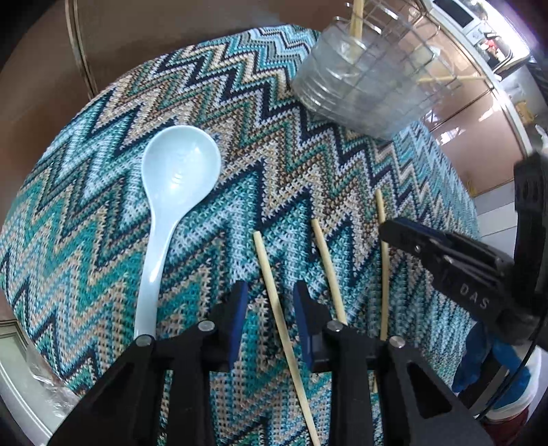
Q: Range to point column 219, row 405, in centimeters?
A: approx. 10.0 centimeters
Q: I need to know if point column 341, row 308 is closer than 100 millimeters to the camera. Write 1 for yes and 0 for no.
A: 0
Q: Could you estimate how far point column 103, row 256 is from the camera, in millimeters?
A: approx. 100 millimeters
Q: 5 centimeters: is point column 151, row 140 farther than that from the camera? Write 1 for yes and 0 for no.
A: 1
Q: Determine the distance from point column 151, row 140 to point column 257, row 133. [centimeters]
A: approx. 8.4 centimeters
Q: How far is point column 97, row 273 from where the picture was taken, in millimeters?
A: approx. 95 millimeters
